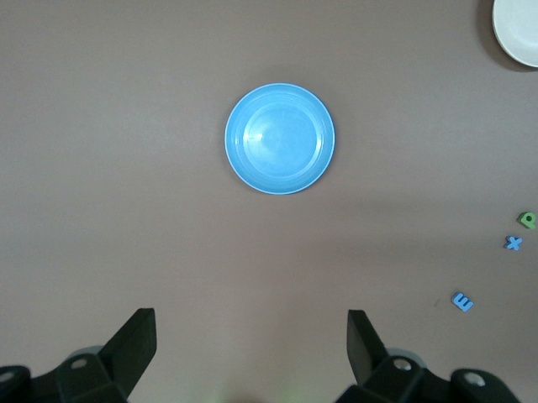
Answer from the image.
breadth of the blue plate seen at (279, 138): 19.8 centimetres
